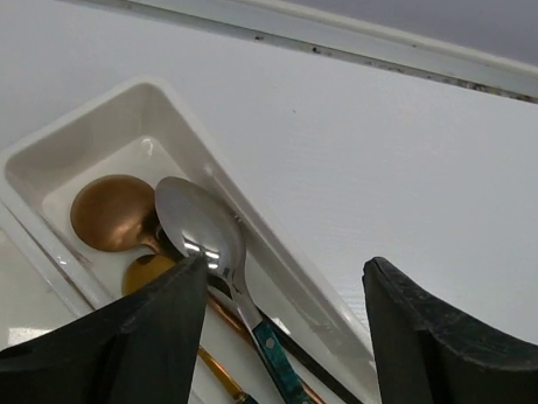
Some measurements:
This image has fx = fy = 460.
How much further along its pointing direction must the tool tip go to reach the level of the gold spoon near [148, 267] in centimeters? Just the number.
5.8
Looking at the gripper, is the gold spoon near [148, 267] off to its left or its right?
left
